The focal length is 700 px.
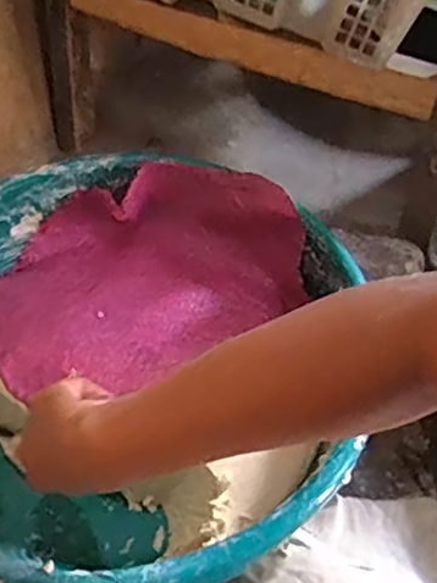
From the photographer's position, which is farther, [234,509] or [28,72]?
[28,72]

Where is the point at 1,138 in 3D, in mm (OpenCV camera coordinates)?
(-257, -182, 826)

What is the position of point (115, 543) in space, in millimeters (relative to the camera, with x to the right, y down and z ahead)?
(-92, 224, 644)

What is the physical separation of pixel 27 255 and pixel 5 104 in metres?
0.194

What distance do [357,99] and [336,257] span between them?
19.5 cm

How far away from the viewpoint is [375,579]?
0.584m

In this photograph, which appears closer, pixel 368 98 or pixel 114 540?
pixel 114 540

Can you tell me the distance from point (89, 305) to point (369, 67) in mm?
363

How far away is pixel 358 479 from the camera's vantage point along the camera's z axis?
709 millimetres

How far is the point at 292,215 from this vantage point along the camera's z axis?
68.9 centimetres

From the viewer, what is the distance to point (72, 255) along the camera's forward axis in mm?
734

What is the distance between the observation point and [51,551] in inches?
25.13

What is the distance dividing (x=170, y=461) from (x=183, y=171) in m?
0.375

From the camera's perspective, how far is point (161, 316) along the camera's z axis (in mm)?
684

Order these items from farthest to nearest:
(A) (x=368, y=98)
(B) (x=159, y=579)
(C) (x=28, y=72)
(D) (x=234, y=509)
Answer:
1. (C) (x=28, y=72)
2. (A) (x=368, y=98)
3. (D) (x=234, y=509)
4. (B) (x=159, y=579)

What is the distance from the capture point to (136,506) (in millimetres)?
677

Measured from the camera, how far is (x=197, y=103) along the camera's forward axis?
106.2cm

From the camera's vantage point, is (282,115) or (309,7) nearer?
(309,7)

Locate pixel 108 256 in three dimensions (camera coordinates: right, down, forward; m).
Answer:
(-0.116, -0.037, 0.738)

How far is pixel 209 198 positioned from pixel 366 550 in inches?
14.47

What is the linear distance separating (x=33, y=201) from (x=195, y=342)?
22.7 centimetres

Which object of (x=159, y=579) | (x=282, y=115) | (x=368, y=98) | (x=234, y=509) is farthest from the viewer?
(x=282, y=115)

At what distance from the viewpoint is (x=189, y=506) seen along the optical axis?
63.5 centimetres
